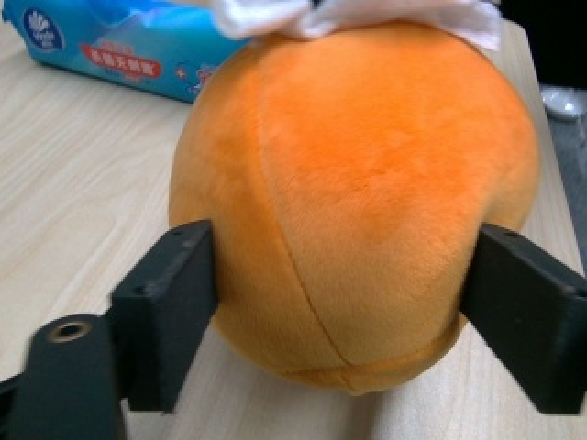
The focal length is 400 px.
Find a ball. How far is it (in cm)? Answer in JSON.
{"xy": [354, 184], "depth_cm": 7.8}
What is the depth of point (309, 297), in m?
0.079
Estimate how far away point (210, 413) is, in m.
0.144
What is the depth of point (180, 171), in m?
0.098
